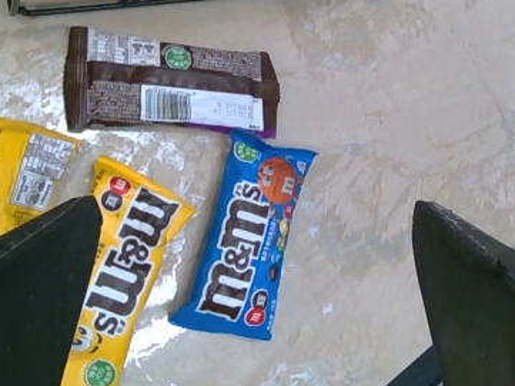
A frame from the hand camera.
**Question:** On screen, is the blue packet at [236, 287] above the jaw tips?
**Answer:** No.

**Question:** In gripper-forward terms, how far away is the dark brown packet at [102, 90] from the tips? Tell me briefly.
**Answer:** Estimated 0.150 meters.

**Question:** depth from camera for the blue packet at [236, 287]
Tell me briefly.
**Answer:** 0.333 meters from the camera.

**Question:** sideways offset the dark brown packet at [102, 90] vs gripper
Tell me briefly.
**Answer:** Estimate: 0.098 meters to the left.

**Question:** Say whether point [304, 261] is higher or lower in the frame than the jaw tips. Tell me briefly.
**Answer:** In the frame, point [304, 261] appears lower than the jaw tips.

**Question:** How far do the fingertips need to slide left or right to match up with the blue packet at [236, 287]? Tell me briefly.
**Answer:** Estimate: 0.020 meters to the left.

